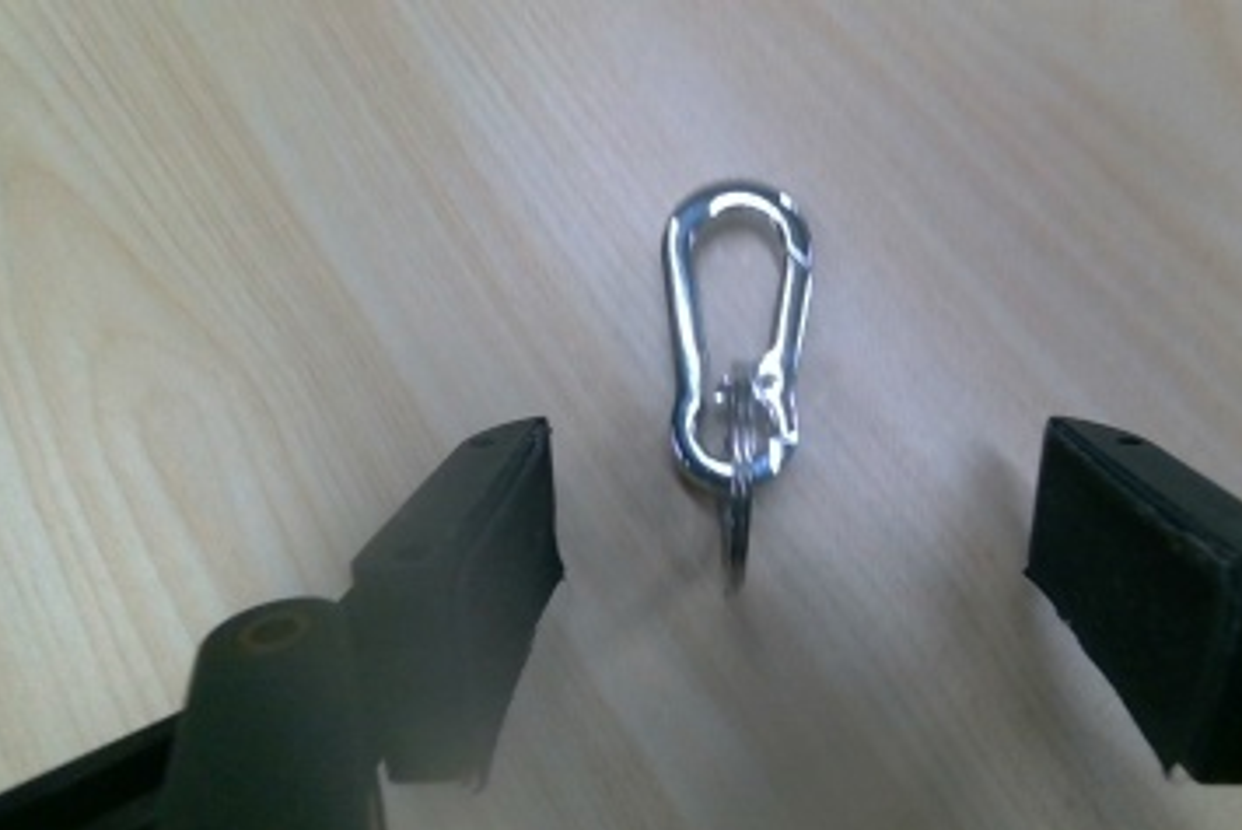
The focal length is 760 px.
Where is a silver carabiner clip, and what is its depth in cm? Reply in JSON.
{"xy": [750, 400], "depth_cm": 11.8}
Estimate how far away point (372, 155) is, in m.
0.129
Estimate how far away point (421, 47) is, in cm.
13.3
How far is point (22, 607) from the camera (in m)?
0.115
